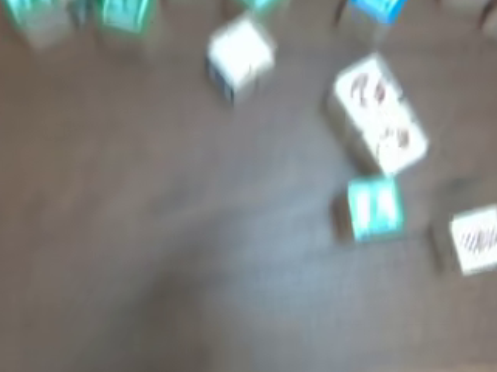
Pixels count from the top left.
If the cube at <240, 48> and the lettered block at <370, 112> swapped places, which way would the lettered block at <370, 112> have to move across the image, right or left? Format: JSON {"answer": "left"}
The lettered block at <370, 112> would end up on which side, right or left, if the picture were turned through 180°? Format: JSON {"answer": "left"}
